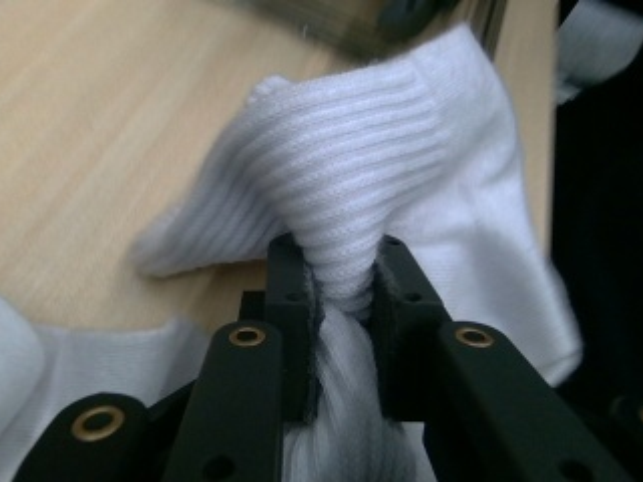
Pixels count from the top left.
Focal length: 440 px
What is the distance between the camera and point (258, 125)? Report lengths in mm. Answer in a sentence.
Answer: Point (258, 125) sits about 79 millimetres away.
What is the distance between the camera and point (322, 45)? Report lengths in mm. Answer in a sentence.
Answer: Point (322, 45) sits about 175 millimetres away.
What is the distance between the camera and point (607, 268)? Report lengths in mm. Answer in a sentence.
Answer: Point (607, 268) sits about 195 millimetres away.
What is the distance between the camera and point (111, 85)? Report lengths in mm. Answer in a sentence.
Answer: Point (111, 85) sits about 142 millimetres away.
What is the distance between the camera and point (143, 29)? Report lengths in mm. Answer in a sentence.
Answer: Point (143, 29) sits about 156 millimetres away.
